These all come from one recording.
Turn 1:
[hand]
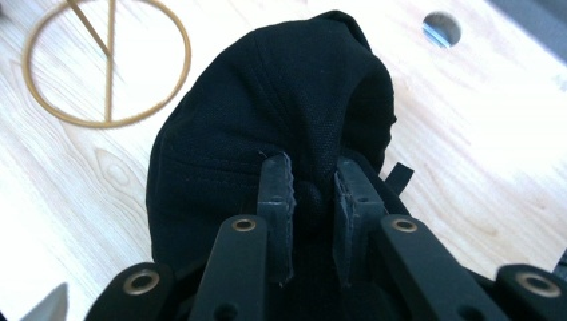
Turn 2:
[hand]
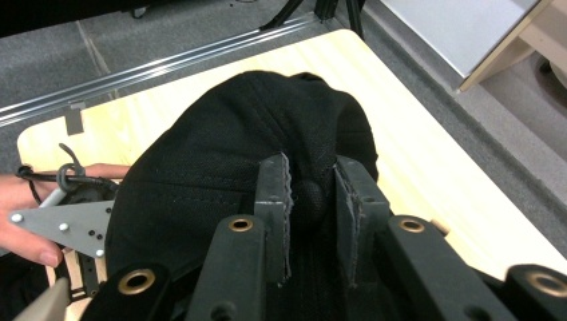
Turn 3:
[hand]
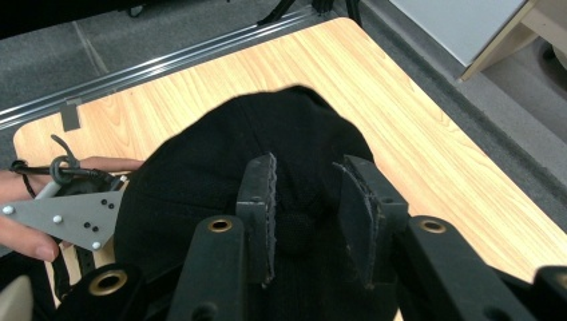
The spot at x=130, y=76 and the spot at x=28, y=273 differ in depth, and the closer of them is the spot at x=28, y=273.
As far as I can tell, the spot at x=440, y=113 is 0.488 m from the camera.
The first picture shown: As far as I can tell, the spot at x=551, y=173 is 0.314 m from the camera.
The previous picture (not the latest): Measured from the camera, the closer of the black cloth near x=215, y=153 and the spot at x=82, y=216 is the black cloth near x=215, y=153.
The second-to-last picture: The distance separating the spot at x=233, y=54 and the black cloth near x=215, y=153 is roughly 1.347 m.
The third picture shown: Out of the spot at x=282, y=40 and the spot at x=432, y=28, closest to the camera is the spot at x=282, y=40.
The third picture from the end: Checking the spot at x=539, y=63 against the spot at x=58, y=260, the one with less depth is the spot at x=58, y=260.
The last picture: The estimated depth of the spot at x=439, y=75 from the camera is 1.390 m.
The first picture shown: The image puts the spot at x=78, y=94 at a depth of 0.281 m.
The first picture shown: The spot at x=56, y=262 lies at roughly 0.240 m from the camera.
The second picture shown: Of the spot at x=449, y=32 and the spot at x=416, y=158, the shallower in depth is the spot at x=416, y=158.
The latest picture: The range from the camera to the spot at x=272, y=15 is 1.410 m.
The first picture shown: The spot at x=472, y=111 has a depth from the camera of 0.325 m.
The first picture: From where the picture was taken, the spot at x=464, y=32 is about 0.355 m away.
